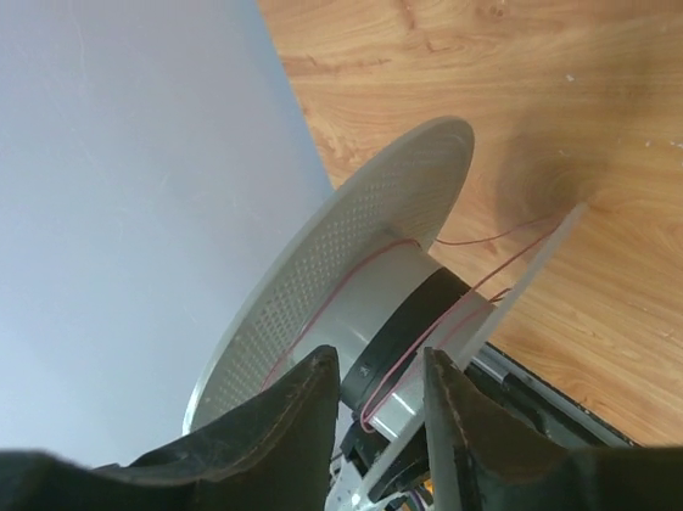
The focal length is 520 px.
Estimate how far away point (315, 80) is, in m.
0.523
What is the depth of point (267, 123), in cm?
64.3
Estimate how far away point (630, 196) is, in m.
0.237
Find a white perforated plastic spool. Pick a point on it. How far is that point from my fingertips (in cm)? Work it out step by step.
Where the fingertips would meet: pixel (384, 352), depth ≈ 14.9 cm
White perforated plastic spool: pixel (397, 197), depth ≈ 20.6 cm
Ahead = object depth − fingertip depth = 20.6 − 14.9 = 5.7 cm
Right of the fingertips ≈ 0.3 cm
Down from the fingertips ≈ -5.4 cm
Total distance = √(ahead² + right² + down²) = √(5.7² + 0.3² + (-5.4)²) = 7.9 cm
